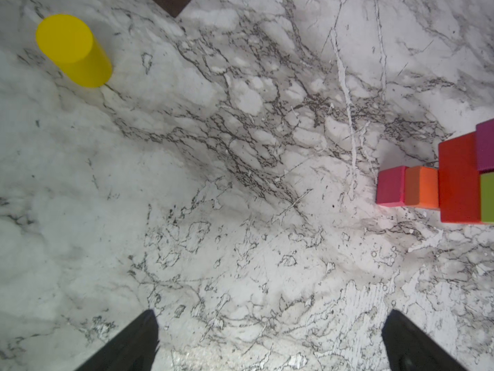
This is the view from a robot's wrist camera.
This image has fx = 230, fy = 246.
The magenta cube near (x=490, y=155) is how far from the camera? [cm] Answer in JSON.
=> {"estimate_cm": 15.0}
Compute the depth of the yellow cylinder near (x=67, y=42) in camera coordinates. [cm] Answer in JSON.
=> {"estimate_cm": 14.3}
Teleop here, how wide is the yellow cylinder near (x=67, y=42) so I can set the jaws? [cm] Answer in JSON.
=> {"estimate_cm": 2.9}
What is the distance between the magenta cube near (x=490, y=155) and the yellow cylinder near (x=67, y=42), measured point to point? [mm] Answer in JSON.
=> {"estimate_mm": 274}
